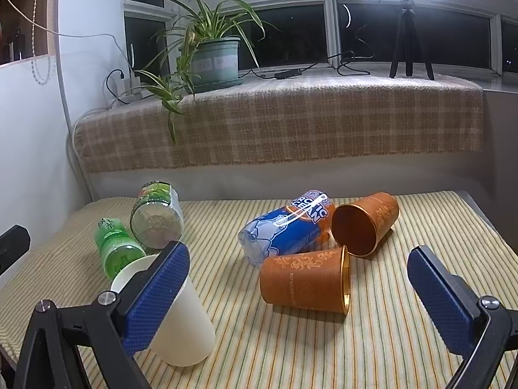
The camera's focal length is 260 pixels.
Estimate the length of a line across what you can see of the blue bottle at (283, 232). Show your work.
Real span ≈ 12.7 cm
Endpoints: (244, 252), (332, 208)
Span in the image = √((332 − 244)² + (252 − 208)²) = 98 px
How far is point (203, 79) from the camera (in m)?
0.540
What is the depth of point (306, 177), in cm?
48.8
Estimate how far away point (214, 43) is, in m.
0.515
